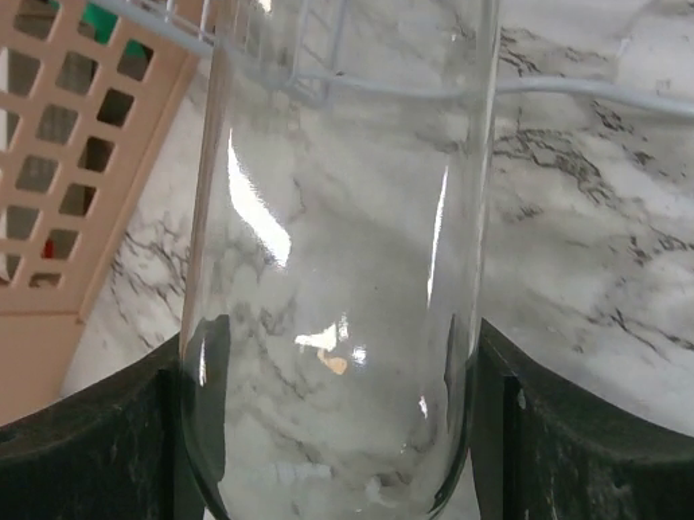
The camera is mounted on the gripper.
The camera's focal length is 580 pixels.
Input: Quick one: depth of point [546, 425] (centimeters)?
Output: 7.9 centimeters, roughly.
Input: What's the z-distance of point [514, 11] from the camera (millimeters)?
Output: The depth is 188 millimeters.
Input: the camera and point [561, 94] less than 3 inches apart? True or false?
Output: false
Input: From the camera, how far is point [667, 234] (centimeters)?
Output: The camera is 16.2 centimeters from point [667, 234].
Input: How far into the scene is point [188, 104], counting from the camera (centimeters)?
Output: I'd say 25.3 centimeters.
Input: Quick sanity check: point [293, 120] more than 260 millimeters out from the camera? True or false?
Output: false
